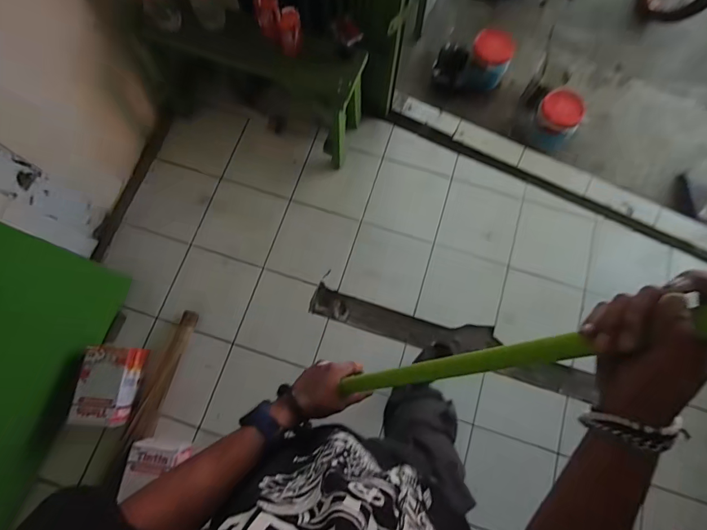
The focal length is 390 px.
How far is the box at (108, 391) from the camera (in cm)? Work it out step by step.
Endpoints: (117, 346), (95, 426)
Real span: about 27.6 cm
Span in the image = sqrt((117 - 95)^2 + (426 - 346)^2) = 83 px
Depth = focal length * real span / span in the image = 390 * 27.6 / 83 = 129.7 cm
